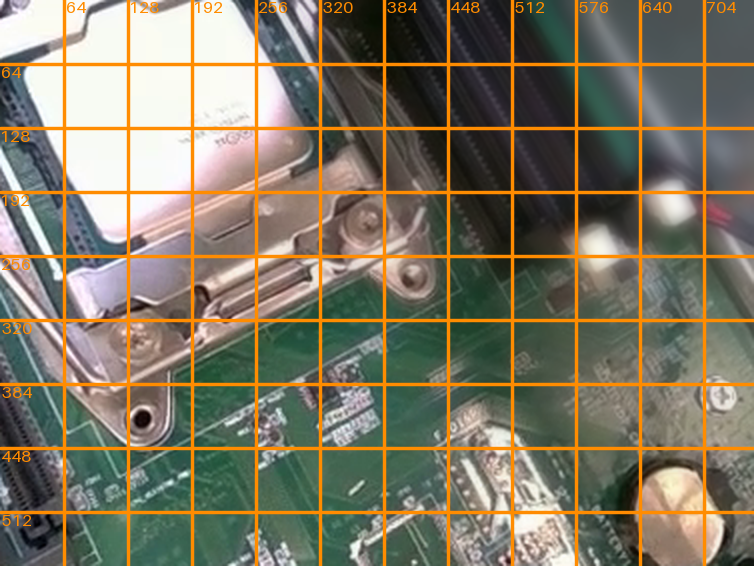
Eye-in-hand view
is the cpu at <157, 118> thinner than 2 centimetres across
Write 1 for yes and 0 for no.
0
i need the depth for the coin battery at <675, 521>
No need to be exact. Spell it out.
Fifteen centimetres
